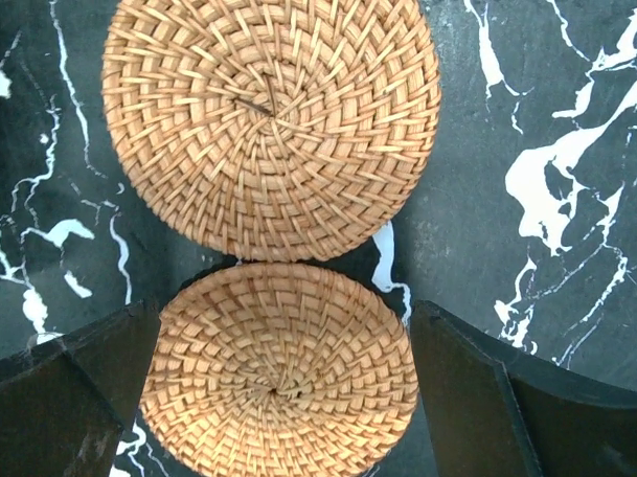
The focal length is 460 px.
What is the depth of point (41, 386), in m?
0.08
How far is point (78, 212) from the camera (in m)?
0.15
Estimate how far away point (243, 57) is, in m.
0.13
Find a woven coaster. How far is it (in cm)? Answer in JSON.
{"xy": [271, 94], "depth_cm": 13.2}
